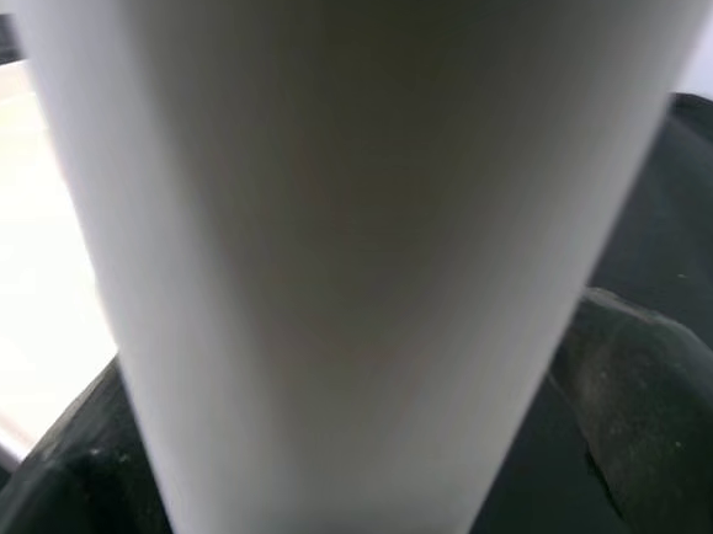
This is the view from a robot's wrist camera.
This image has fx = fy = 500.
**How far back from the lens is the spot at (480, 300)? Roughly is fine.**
0.07 m or so.

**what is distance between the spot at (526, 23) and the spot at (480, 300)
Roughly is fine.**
It's about 0.03 m.

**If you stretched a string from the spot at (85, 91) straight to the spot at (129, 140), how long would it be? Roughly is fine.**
Just about 0.01 m.

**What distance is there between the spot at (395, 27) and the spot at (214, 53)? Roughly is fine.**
Looks like 0.02 m.

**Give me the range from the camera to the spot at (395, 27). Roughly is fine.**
0.04 m.

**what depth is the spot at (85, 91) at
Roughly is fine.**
Somewhere near 0.06 m.

